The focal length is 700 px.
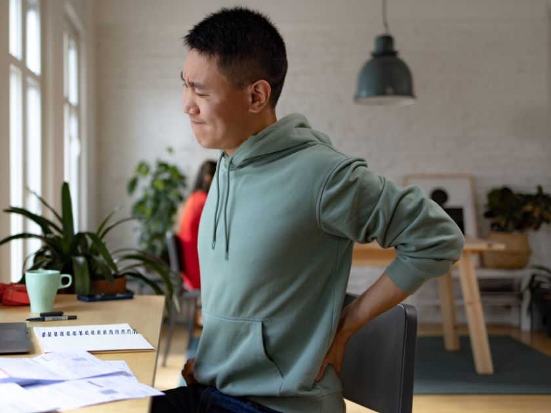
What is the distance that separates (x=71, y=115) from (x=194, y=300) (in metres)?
1.63

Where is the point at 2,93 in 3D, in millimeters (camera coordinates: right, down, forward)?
(-1081, -450, 2724)

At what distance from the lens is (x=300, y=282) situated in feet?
4.59

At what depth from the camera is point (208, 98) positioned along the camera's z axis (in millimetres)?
1435

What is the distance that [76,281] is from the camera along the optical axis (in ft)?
7.03

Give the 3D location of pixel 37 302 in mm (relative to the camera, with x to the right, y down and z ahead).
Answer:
(-615, 248, 1776)

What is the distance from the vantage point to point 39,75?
12.1 ft

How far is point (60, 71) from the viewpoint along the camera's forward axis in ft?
13.2

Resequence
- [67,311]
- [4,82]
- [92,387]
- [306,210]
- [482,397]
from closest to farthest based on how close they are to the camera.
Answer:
[92,387] < [306,210] < [67,311] < [4,82] < [482,397]

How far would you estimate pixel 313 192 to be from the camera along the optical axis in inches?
53.7

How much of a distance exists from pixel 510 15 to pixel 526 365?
3.09 meters

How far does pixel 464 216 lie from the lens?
6.03 m

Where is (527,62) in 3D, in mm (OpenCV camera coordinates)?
(2149, -1233, 6157)

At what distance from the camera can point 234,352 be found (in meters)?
1.44

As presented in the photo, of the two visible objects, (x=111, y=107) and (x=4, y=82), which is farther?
(x=111, y=107)

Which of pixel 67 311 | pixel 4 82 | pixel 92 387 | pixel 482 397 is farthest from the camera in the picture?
pixel 482 397

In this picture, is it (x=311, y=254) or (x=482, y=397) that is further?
(x=482, y=397)

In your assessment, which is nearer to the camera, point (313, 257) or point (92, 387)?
point (92, 387)

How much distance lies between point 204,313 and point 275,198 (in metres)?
0.33

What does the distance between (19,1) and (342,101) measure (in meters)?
3.28

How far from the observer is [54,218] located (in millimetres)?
3989

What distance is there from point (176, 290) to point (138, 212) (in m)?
1.30

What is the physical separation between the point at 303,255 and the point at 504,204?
191 inches
